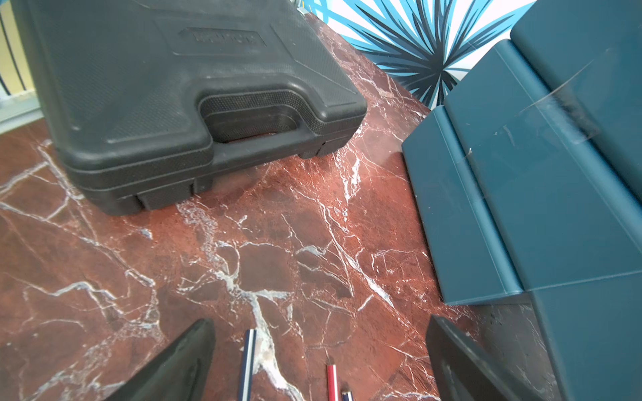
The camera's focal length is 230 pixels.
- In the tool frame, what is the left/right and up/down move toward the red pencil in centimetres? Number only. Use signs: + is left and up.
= [-0.7, -8.8]
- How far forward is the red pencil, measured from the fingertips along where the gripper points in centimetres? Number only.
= 3.0
